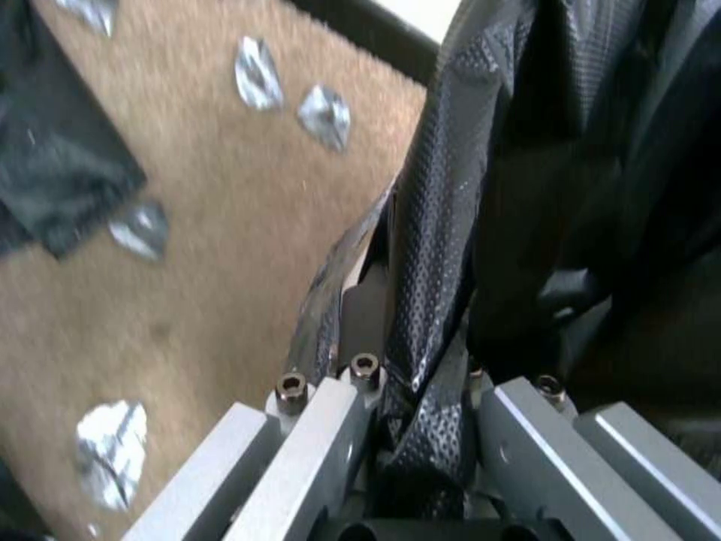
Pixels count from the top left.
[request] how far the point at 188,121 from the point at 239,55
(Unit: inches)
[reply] 3.1 in.
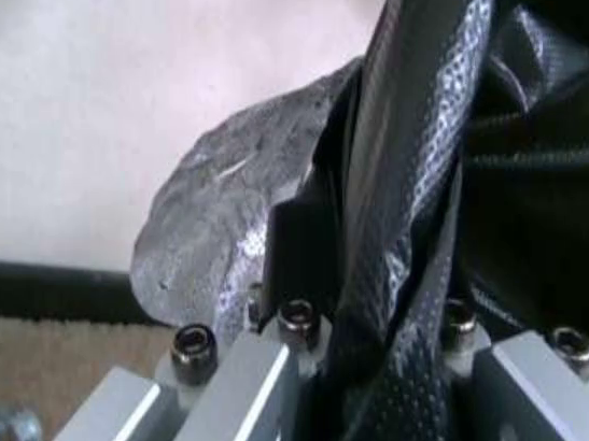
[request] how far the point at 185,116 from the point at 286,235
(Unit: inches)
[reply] 11.8 in.
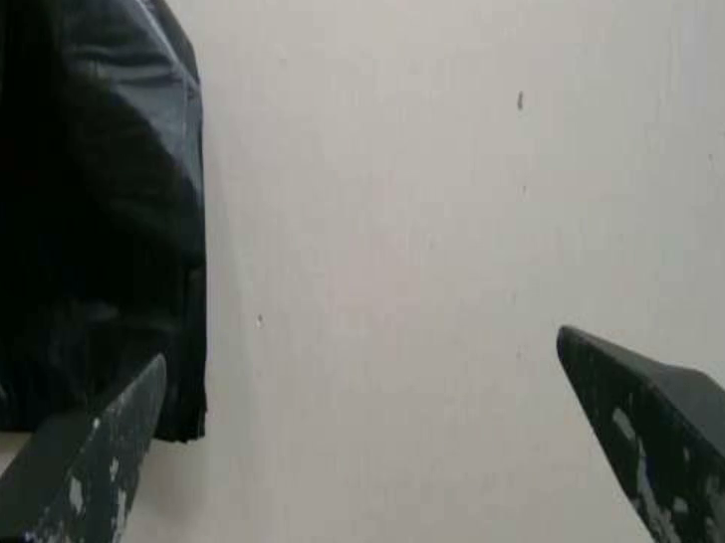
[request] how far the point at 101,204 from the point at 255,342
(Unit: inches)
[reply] 6.1 in.
